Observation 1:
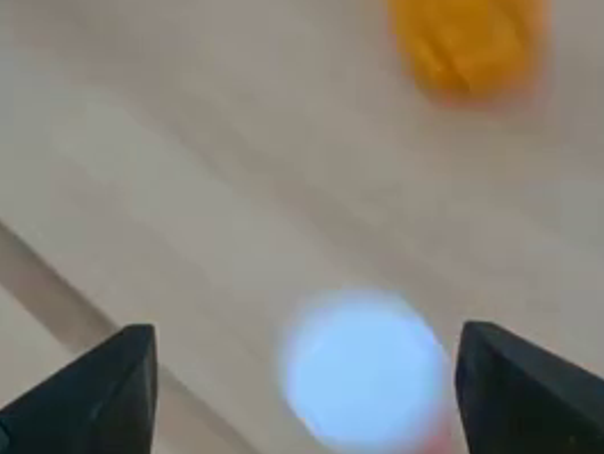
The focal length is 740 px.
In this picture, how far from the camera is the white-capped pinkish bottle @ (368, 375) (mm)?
128
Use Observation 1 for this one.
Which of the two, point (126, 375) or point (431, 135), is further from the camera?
point (431, 135)
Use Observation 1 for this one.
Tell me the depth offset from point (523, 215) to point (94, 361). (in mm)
-103
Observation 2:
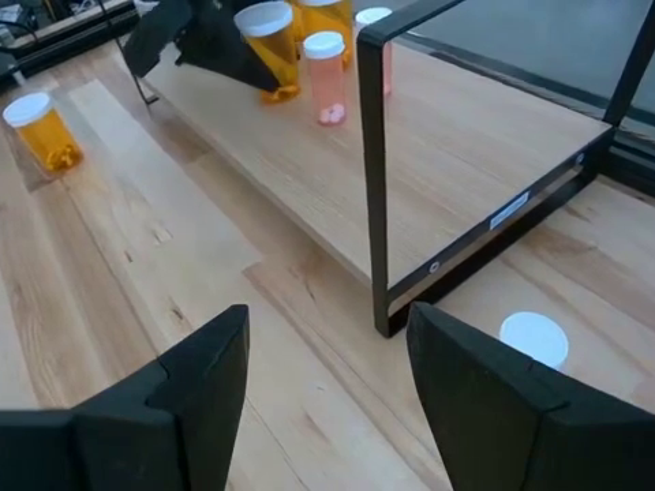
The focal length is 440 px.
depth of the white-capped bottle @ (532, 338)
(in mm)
195
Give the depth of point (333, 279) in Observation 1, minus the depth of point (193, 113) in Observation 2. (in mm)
-180
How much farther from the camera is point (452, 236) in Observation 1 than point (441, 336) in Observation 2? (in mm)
108
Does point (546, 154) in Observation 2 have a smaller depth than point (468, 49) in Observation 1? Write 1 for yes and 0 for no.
0
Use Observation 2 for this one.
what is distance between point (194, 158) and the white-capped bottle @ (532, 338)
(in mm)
331
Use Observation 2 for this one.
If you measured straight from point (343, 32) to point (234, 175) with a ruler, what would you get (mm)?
150
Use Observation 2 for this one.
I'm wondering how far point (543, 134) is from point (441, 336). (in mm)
265
